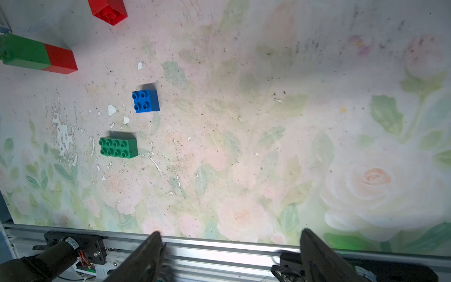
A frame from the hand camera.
Question: Which half of the picture would contain the small blue brick at <144, 97>, left or right, after a flip that keeps the left and right edges where they are? Format: JSON
Answer: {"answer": "left"}

Question: If the small blue brick at <144, 97> slid sideways at a constant speed, which way, left or right, would get it out of the photo later? Format: JSON
Answer: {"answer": "right"}

Question: Sorting by position in the frame with the highest in the image listed first, which of the dark green oblong lego brick at <119, 147> or the small blue brick at <144, 97> comes first? Format: JSON
Answer: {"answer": "the small blue brick"}

